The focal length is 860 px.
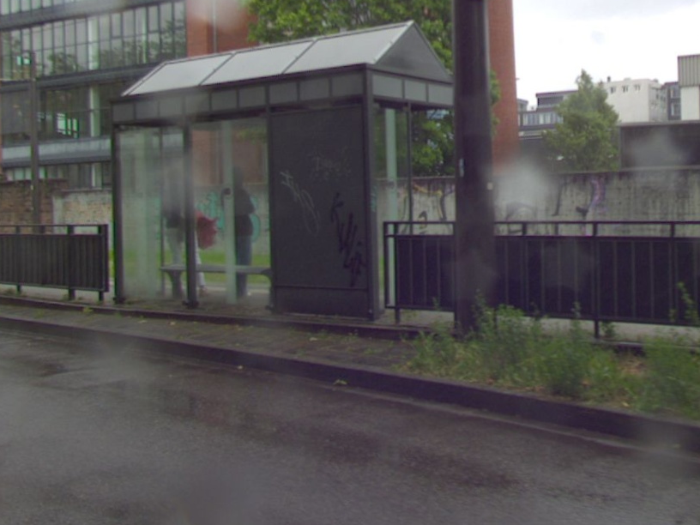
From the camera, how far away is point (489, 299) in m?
7.16

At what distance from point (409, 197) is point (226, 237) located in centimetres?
303

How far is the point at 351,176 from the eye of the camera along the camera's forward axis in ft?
29.3

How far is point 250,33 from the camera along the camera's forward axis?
32481 millimetres

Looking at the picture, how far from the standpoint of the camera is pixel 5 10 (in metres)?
44.3

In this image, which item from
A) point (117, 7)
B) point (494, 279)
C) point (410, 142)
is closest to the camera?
point (494, 279)

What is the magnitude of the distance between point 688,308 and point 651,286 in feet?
1.14

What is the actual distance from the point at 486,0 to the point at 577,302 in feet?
8.81

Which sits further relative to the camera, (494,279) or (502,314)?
(494,279)

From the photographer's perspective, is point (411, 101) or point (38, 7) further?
point (38, 7)

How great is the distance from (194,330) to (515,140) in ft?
116

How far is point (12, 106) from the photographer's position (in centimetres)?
4379

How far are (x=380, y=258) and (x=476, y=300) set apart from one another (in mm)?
1717

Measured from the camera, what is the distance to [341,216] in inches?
352

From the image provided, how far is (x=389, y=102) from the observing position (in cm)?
1044

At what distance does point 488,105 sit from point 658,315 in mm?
2254

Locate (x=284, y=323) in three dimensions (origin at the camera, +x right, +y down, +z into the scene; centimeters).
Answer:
(-66, 62, 928)

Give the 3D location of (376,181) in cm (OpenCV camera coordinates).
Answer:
(28, -81, 879)

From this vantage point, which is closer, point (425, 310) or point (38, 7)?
point (425, 310)

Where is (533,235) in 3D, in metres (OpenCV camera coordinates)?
(1.66, -0.23, 7.59)

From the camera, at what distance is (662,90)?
22134 millimetres

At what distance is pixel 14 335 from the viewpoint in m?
11.4

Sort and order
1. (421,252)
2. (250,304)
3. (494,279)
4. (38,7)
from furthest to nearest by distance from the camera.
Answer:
(38,7), (250,304), (421,252), (494,279)
